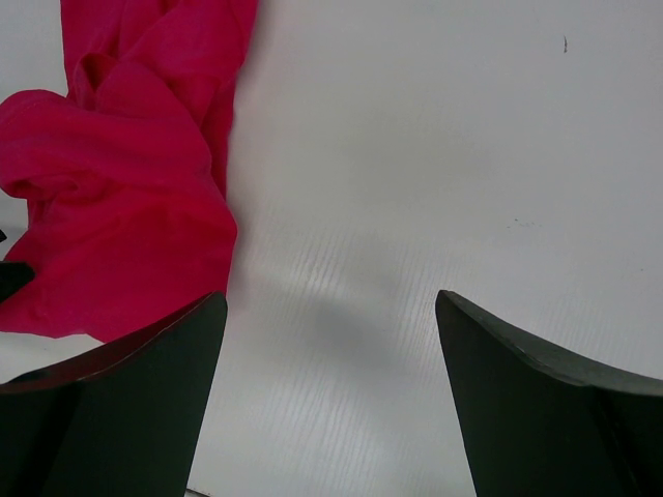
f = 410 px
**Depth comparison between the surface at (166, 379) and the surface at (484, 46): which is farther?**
the surface at (484, 46)

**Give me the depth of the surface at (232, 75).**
0.300 meters

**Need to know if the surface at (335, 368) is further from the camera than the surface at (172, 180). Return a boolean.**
true

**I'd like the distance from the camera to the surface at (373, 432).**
0.298 meters

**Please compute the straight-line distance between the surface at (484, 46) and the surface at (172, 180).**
0.260 meters

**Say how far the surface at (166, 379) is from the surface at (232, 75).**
0.262 meters

